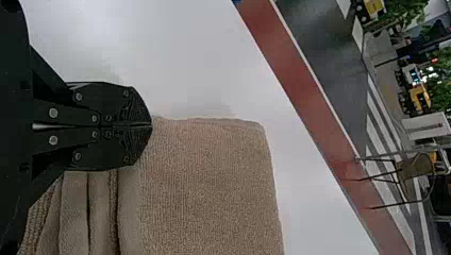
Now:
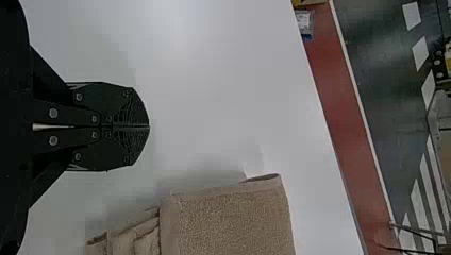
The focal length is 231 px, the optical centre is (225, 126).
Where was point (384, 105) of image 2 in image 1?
[325, 55]
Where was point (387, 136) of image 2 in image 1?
[335, 82]
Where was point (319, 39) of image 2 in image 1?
[249, 2]
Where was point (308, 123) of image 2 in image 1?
[239, 39]
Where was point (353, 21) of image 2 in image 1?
out of view
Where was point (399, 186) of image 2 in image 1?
[355, 124]
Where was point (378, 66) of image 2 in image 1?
[310, 19]
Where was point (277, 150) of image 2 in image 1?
[205, 67]
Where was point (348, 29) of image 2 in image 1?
out of view
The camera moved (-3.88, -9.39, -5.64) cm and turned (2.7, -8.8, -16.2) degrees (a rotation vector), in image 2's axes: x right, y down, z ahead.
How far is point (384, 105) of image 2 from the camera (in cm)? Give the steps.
In image 1: (325, 55)
Lens distortion: small
Corrected for the turn = (325, 55) rotated by (-2.7, 8.8, 16.2) degrees = (385, 99)
Parallax in y = 99 − 105 = -6 px, too small to triangulate
Estimated depth ≈ 340.2 cm
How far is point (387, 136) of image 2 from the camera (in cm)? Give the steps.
In image 1: (335, 82)
Lens distortion: small
Corrected for the turn = (335, 82) rotated by (-2.7, 8.8, 16.2) degrees = (389, 130)
Parallax in y = 130 − 136 = -6 px, too small to triangulate
Estimated depth ≈ 332.5 cm
